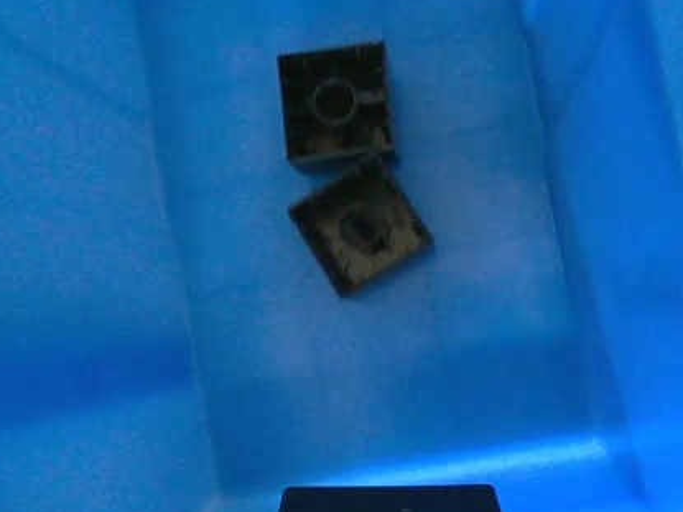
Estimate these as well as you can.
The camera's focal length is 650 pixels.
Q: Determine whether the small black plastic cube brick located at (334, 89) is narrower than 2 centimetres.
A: No
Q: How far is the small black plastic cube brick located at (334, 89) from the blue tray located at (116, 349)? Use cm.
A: 9.6 centimetres
